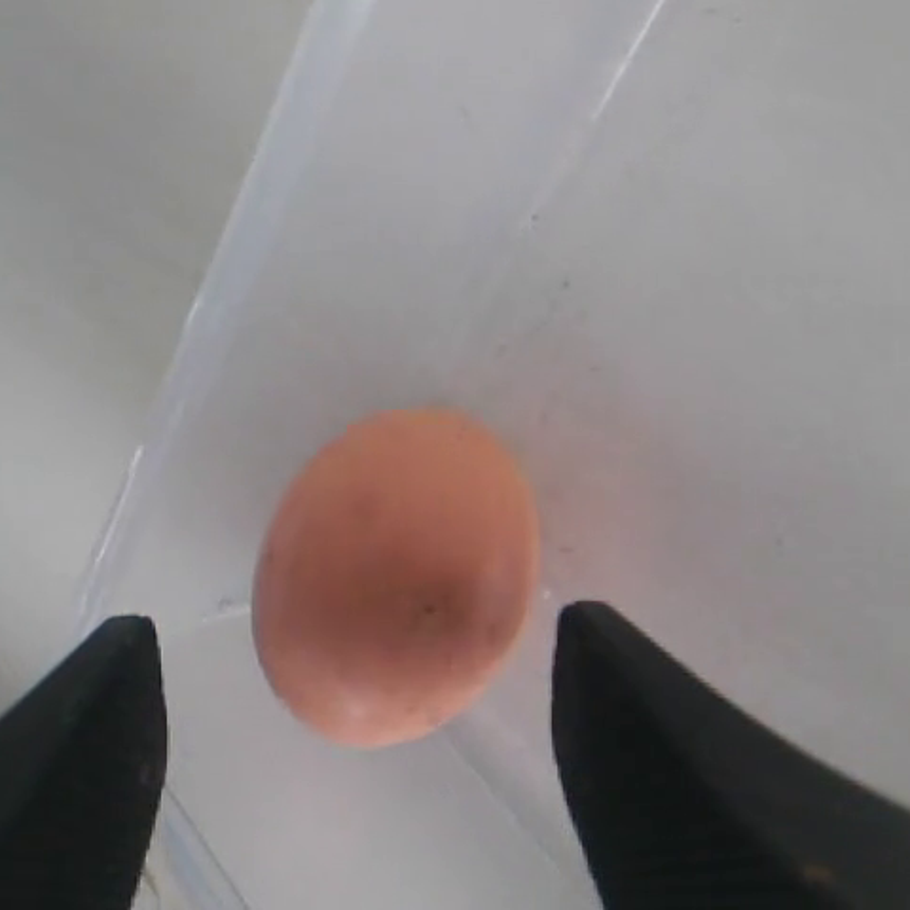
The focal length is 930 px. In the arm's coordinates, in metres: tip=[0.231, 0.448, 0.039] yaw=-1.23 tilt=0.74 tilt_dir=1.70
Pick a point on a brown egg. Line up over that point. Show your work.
Brown egg: pixel (395, 579)
Spot straight below the gripper: (398, 658)
Offset right in the picture ≈ -0.003 m
Offset up in the picture ≈ 0.010 m
Picture right, in the arm's axes = (cos(yaw), sin(yaw)) = (cos(-1.23), sin(-1.23)) = (0.334, -0.942)
Picture up, in the arm's axes = (-sin(yaw), cos(yaw)) = (0.942, 0.334)
Move = offset right × picture right + offset up × picture up = -0.003 × (0.334, -0.942) + 0.010 × (0.942, 0.334) = (0.008, 0.006) m
Target = tip + move = (0.231, 0.448) + (0.008, 0.006) = (0.239, 0.454) m
Length of the move = √(0.008² + 0.006²) = 0.010 m
Lined up already (within 0.02 m)? 0.010 < 0.02, so yes
